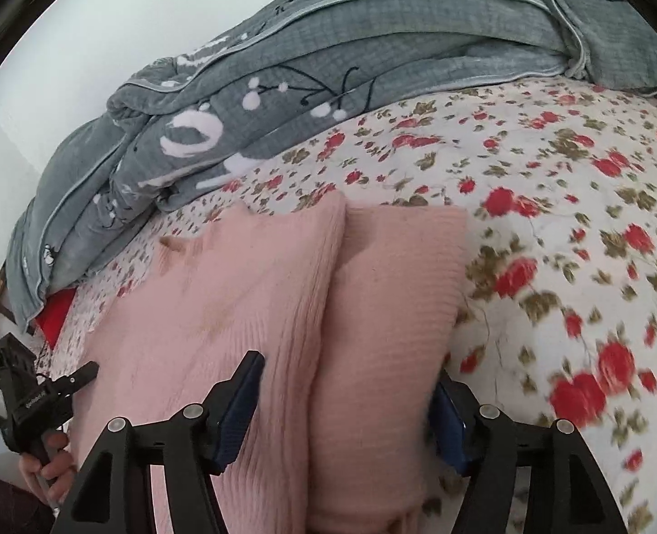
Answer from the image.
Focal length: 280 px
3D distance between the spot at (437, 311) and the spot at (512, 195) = 89 millimetres
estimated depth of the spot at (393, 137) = 212 millimetres
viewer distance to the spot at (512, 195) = 126 millimetres
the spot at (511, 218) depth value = 118 millimetres
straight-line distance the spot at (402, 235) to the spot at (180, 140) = 312 millimetres
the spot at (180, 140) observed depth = 290 millimetres
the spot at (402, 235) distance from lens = 121 millimetres
